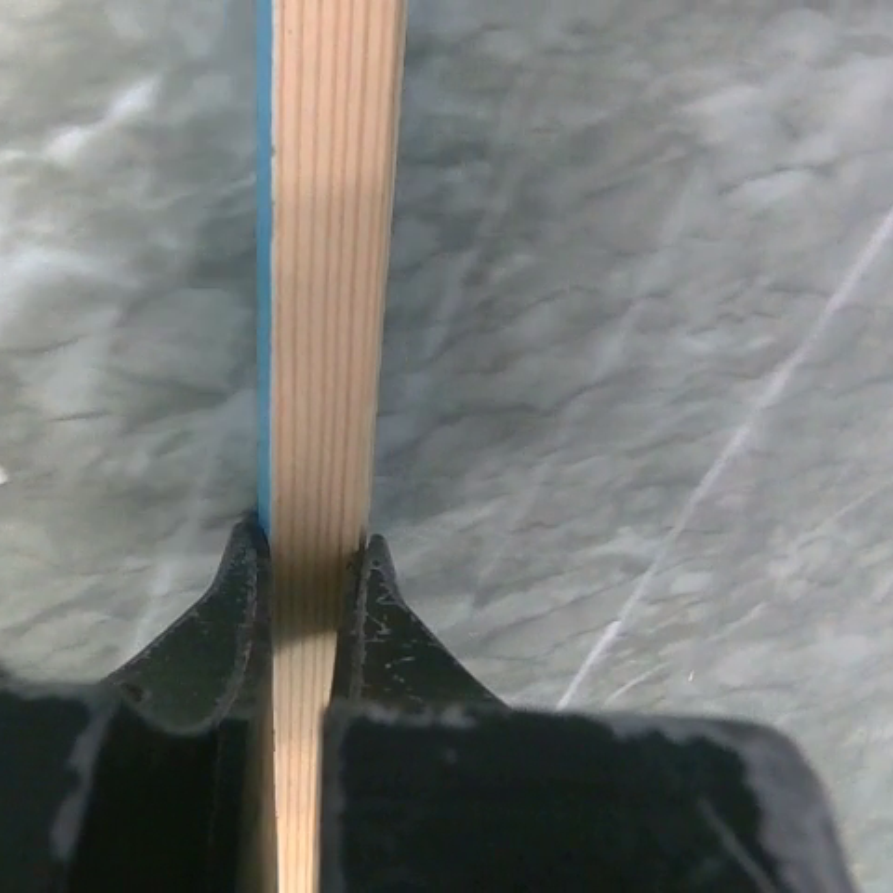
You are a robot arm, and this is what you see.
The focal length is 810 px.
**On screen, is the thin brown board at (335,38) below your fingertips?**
No.

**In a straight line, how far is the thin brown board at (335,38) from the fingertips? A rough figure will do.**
9 cm.

